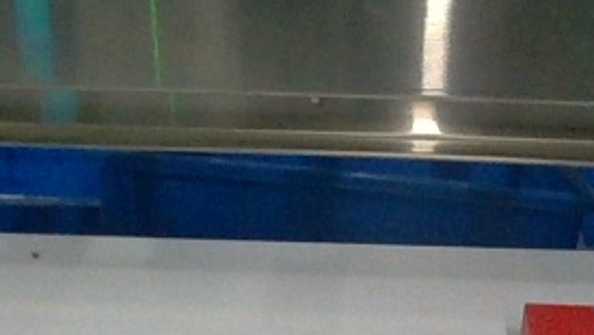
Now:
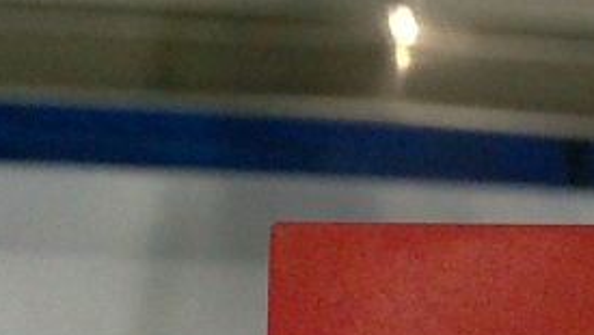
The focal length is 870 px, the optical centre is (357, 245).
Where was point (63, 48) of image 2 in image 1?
[281, 133]
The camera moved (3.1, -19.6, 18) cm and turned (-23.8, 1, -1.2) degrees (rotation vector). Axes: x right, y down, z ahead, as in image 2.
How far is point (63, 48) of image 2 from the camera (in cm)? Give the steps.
Same point in image 1: (281, 133)
Lens distortion: small
With the camera's turn undone = (281, 133) rotated by (23.8, -1, 1.2) degrees = (259, -283)
Shift in y = -283 - 48 = -331 px
Pixels from centre = -283 - 245 = -528 px
Depth = (focal length * move down - pixels from centre * move ahead) / shift = (870 * (-19.6) - (-528) * 18) / (-331) = (-17052 - (-9504)) / (-331) = -7548 / (-331) = 22.8 cm
